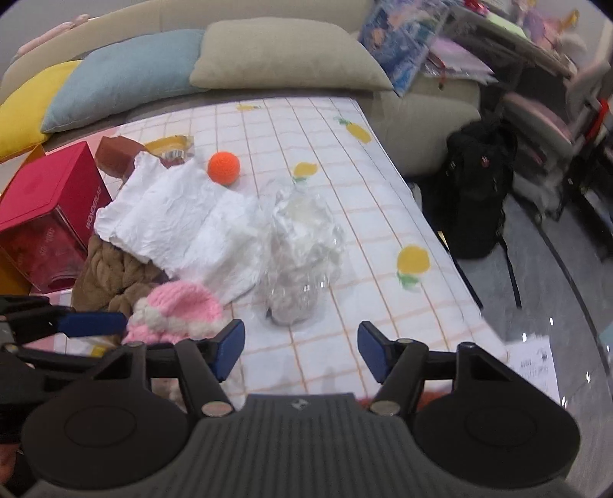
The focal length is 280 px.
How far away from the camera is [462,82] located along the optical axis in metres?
0.655

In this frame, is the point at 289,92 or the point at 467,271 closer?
the point at 289,92

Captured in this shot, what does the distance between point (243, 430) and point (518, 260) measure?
1.156m

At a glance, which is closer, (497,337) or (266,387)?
(266,387)

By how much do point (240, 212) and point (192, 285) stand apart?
95 millimetres

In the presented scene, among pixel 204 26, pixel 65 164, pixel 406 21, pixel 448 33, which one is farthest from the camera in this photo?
pixel 204 26

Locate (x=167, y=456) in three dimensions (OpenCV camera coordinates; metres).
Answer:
(-0.024, 0.036, 0.039)

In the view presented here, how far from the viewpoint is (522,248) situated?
0.894m

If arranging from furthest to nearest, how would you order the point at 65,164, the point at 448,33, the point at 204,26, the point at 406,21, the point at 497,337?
the point at 204,26 > the point at 448,33 > the point at 406,21 > the point at 497,337 > the point at 65,164

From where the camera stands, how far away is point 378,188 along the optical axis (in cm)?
38.2

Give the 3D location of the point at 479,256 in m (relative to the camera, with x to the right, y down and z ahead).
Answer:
(0.590, -0.008, 0.827)

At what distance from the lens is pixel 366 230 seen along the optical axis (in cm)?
33.5

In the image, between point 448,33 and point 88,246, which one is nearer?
point 88,246

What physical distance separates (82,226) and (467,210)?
0.834 metres

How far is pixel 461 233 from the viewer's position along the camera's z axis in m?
0.746

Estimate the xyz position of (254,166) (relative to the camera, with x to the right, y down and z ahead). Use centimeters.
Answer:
(-6.8, -13.1, 39.4)

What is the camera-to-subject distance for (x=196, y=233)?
0.860ft

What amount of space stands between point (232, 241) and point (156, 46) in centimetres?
67.0

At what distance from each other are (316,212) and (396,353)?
131 mm

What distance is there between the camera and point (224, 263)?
10.15 inches

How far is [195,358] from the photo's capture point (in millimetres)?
82

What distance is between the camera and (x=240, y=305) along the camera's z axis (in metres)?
0.271

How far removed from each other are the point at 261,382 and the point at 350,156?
0.348m
